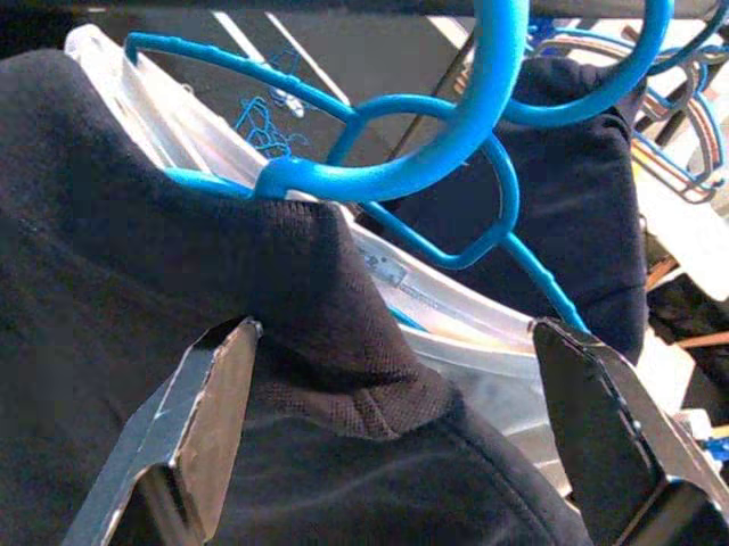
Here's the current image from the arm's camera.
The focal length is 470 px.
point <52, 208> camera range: 0.10 metres
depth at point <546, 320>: 0.10 metres
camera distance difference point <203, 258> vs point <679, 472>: 0.03 metres
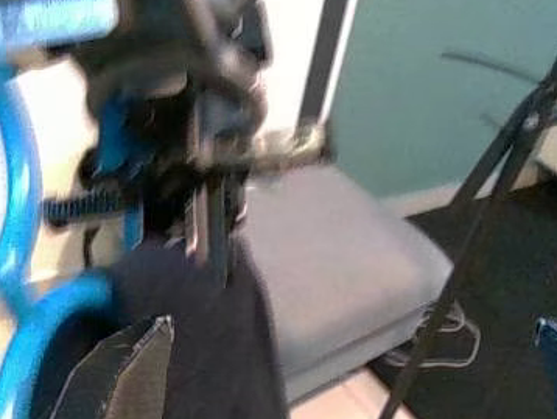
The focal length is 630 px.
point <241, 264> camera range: 0.26 metres
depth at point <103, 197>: 0.27 metres
